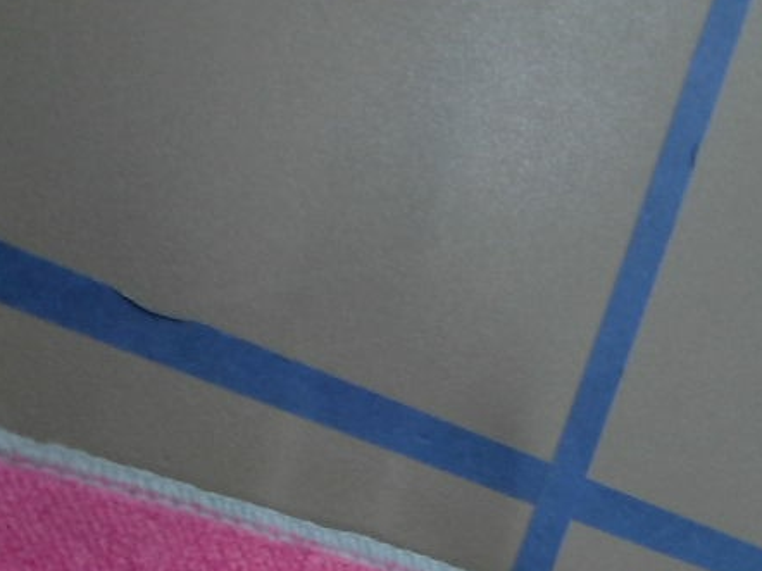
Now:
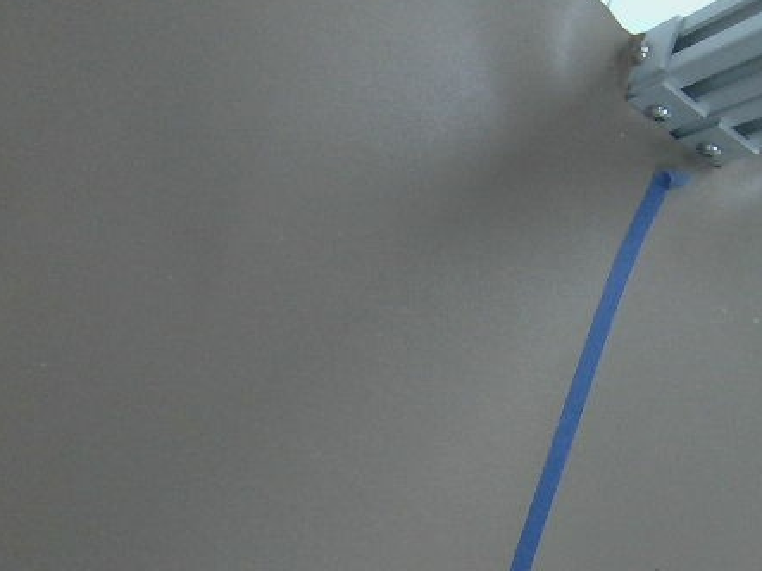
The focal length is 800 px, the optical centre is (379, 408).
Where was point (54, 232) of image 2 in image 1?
out of view
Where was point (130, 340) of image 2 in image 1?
out of view
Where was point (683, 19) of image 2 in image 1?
out of view
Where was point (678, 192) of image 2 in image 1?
out of view
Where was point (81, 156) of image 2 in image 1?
out of view
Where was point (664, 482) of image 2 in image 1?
out of view
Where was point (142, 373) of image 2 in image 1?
out of view
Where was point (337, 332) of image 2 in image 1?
out of view
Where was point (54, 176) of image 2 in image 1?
out of view
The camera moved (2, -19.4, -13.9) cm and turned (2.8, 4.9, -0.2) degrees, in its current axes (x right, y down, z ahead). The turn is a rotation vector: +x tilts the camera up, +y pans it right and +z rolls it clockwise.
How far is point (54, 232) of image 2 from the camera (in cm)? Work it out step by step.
Same point in image 1: out of view, so can't triangulate
Depth ≈ 26.3 cm
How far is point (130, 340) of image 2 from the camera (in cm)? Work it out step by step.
Same point in image 1: out of view, so can't triangulate
Depth ≈ 27.4 cm
